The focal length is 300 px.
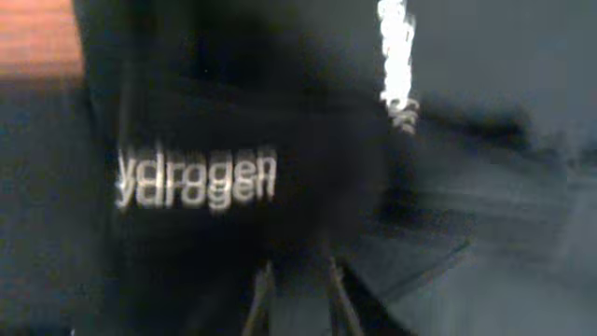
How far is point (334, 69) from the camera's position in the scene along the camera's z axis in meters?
0.125

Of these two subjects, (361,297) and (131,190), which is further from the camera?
(131,190)

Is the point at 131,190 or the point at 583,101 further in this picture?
the point at 583,101

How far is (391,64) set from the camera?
12.9cm

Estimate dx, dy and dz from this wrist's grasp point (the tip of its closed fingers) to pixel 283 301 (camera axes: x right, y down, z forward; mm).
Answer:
(-6, 18, 24)

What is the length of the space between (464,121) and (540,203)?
0.053 metres

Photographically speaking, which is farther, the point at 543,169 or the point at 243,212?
the point at 543,169

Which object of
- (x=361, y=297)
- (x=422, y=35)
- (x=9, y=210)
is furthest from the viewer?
(x=422, y=35)

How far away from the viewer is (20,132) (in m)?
0.106

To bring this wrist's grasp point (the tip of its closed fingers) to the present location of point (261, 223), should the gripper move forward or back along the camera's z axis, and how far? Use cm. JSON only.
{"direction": "forward", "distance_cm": 2.3}

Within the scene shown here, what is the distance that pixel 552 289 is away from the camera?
139 mm

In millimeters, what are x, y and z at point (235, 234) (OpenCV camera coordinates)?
(-25, 25, 117)

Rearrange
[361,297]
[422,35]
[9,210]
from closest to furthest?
[361,297], [9,210], [422,35]

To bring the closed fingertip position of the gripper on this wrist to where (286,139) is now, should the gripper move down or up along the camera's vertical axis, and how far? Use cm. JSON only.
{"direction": "up", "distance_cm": 4.5}

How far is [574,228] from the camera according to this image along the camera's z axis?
14.2 centimetres

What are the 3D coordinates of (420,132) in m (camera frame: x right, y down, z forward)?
(0.052, -0.016, 0.133)

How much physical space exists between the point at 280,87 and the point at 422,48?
66 mm

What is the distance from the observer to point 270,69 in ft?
0.393

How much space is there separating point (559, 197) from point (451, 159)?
0.058 m

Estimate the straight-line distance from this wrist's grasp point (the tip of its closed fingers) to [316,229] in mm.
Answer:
30

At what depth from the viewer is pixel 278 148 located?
0.120 meters

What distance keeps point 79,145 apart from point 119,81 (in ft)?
0.089

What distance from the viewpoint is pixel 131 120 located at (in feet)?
0.362

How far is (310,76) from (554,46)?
120 millimetres

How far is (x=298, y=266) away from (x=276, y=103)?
6.5cm

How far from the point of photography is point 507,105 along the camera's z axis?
14.1cm

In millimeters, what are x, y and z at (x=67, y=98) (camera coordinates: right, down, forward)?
(-84, -25, 108)
